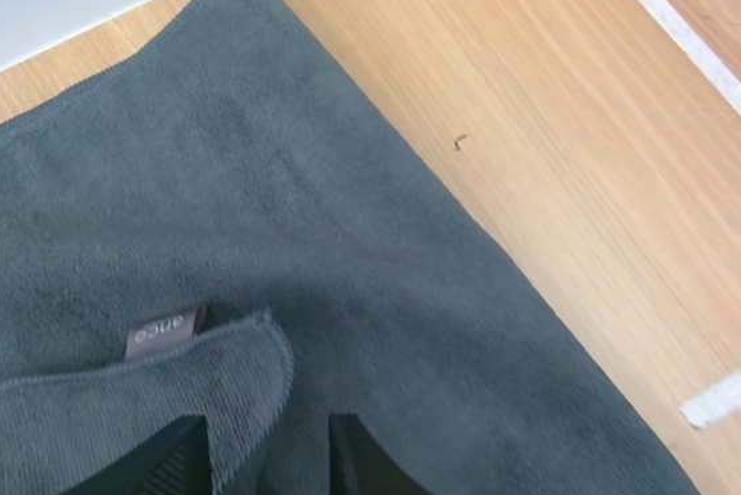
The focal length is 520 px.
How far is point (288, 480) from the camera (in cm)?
20.4
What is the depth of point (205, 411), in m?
0.207
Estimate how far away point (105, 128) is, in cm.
23.8
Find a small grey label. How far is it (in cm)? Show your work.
Location: (156, 335)
Edges: (127, 346), (202, 320)
Size in pixels = √((202 - 127)² + (346 - 320)²) = 79 px
Physical size ≈ 3.4 cm
Distance from the camera = focal length × physical size / size in pixels = 520 × 3.4 / 79 = 22.4 cm
